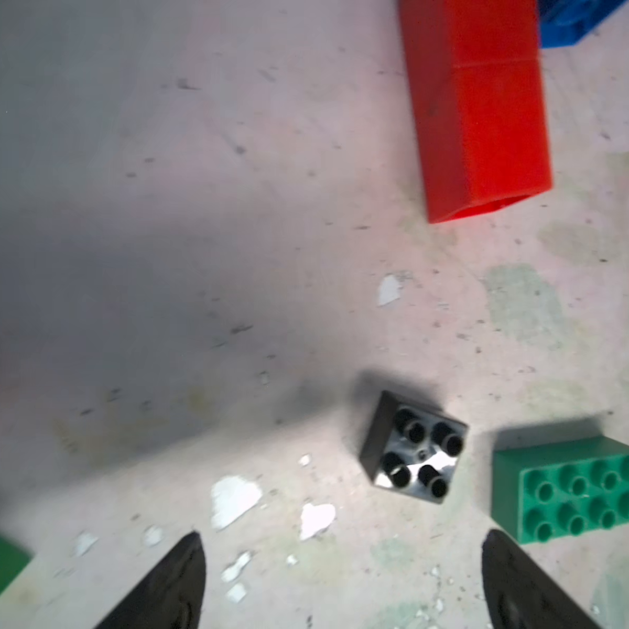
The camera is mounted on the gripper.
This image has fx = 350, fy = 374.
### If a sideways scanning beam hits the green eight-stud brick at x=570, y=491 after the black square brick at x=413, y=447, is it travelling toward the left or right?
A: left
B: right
B

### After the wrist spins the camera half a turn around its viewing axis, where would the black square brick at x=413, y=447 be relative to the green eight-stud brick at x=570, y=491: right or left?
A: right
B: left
A

